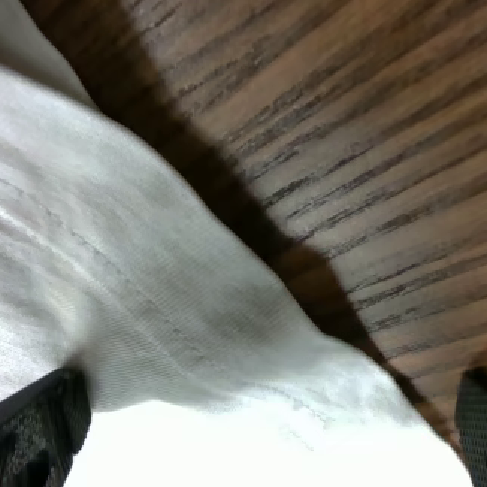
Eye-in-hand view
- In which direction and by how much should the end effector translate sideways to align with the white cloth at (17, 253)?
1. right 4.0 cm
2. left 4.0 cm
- 2.
